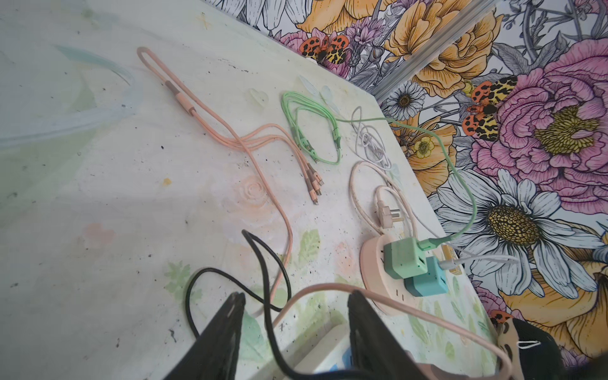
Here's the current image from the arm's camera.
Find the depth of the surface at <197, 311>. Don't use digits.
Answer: sixteen centimetres
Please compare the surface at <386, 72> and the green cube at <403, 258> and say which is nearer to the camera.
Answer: the green cube at <403, 258>
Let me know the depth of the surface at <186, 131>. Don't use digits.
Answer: twenty-three centimetres
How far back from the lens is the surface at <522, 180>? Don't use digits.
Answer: fifty-three centimetres
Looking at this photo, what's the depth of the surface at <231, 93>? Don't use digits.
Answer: twenty-nine centimetres
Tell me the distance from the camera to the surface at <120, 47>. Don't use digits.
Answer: twenty-two centimetres
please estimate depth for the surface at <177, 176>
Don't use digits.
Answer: twenty centimetres
